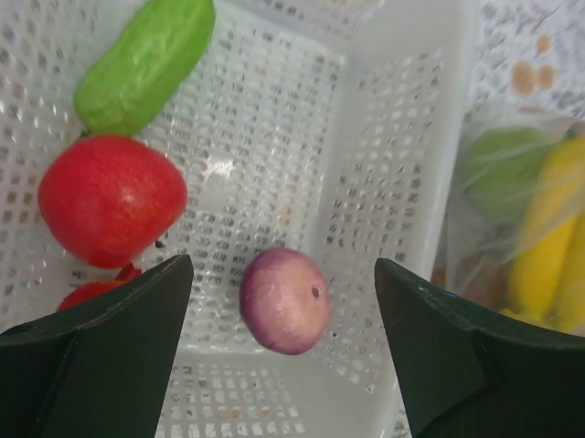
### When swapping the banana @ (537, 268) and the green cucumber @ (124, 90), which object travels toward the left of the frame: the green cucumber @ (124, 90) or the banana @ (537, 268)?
The banana.

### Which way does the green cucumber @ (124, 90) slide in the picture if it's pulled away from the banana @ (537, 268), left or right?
Left.

